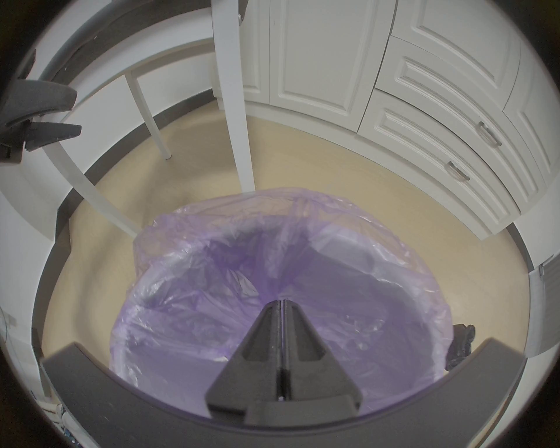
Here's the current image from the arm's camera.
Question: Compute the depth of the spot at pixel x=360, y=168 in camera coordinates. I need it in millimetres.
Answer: around 507 mm

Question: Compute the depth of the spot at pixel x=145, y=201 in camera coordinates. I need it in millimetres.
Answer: around 403 mm

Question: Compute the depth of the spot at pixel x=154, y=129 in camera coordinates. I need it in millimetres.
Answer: around 388 mm

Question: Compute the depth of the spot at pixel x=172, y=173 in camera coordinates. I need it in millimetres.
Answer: around 467 mm

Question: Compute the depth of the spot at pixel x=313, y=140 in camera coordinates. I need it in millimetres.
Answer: around 585 mm

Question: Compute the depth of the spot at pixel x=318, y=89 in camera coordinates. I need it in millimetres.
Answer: around 426 mm

